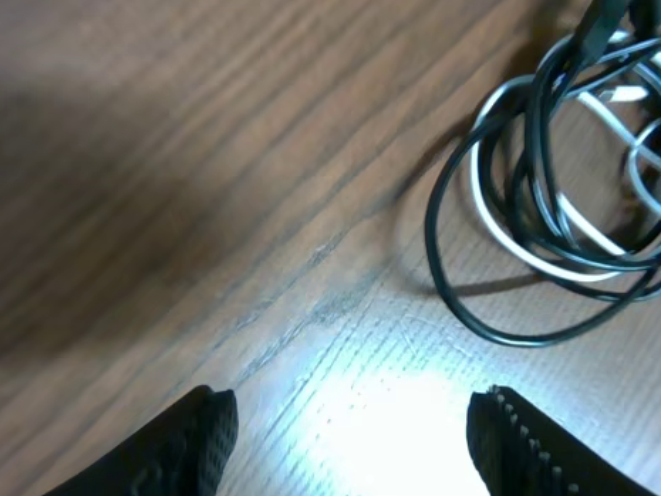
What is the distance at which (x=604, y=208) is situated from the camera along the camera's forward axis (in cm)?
21.2

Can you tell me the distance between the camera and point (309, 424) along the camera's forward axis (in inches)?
6.64

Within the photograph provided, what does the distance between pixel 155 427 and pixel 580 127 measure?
21.5 centimetres

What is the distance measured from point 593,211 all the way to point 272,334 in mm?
158

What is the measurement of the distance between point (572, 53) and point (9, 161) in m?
0.21

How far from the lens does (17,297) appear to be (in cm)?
14.3

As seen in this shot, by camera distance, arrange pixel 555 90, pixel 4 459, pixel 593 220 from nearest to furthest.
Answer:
pixel 4 459
pixel 555 90
pixel 593 220

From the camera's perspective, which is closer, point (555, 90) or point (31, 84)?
point (31, 84)

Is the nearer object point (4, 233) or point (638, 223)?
point (4, 233)

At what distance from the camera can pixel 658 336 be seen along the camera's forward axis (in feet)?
0.73

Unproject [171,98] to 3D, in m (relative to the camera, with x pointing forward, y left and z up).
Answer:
(0.157, 0.053, 0.050)

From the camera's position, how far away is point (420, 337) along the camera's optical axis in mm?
182

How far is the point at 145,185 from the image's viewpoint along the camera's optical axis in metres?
0.15

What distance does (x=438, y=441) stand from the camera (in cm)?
18.4

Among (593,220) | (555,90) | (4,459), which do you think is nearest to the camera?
(4,459)

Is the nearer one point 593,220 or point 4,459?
point 4,459

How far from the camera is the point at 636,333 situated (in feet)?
0.71

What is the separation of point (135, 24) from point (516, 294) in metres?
0.18

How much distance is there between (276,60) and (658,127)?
18.8cm

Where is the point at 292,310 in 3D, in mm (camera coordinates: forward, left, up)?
(168, 14, -23)

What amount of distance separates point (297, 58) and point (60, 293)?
0.369 feet

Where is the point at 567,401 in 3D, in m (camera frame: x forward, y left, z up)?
(0.204, -0.109, -0.070)

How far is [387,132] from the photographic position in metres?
0.18
